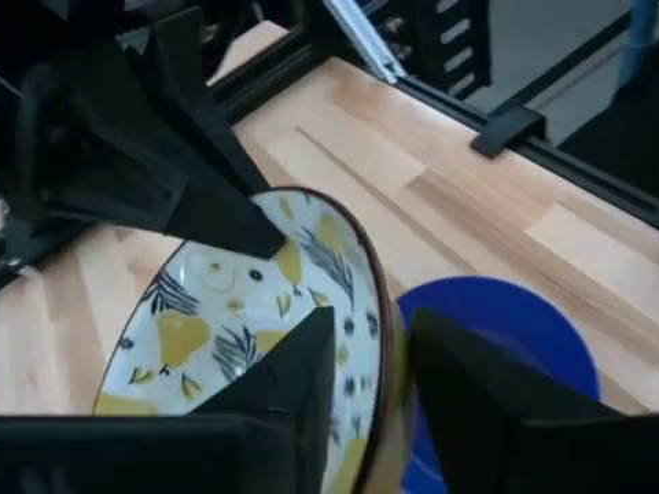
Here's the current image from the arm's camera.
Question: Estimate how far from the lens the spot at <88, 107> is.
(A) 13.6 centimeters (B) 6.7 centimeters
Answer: (A) 13.6 centimeters

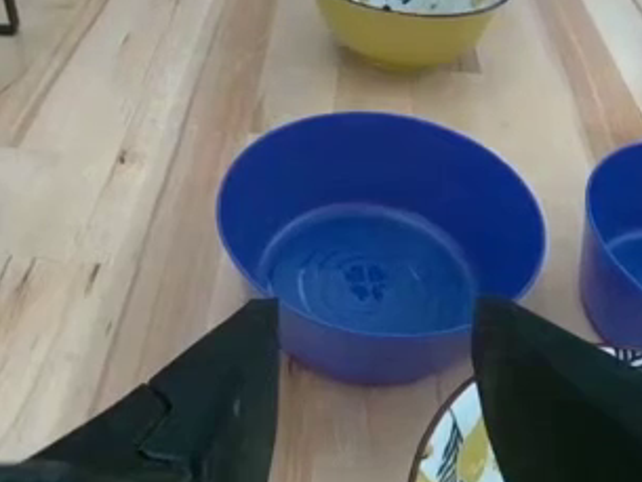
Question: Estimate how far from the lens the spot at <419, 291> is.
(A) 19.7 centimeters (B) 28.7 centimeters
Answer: (B) 28.7 centimeters

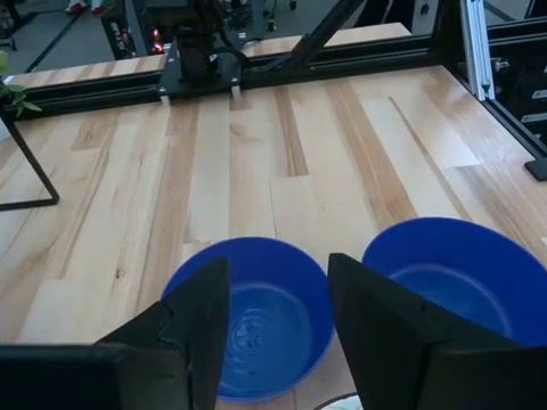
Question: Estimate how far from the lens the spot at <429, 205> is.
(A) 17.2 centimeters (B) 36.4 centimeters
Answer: (B) 36.4 centimeters

